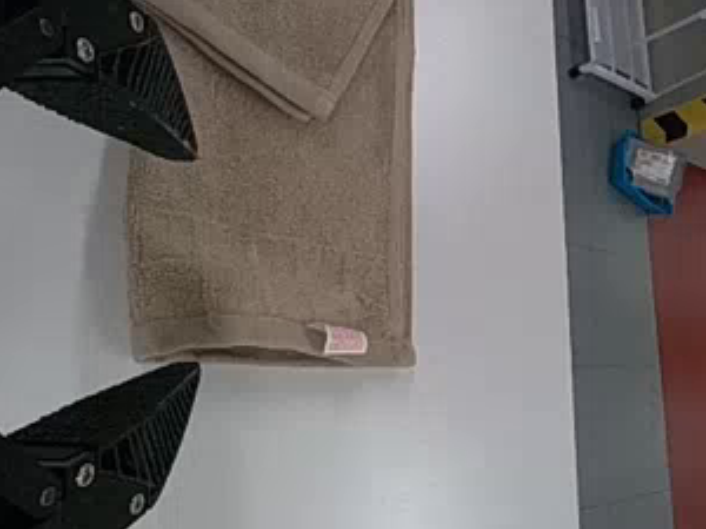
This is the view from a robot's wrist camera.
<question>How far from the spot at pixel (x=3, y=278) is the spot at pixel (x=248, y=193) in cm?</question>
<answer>11.8 centimetres</answer>
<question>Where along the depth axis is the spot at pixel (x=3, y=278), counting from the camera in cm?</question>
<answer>23.1 centimetres</answer>
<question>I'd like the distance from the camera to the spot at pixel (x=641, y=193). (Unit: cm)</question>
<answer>182.2 centimetres</answer>
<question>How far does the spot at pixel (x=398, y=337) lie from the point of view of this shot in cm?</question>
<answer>31.6 centimetres</answer>
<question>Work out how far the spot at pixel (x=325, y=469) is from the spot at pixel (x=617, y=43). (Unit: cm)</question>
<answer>211.8 centimetres</answer>
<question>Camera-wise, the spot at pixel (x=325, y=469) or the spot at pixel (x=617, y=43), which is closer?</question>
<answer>The spot at pixel (x=325, y=469)</answer>
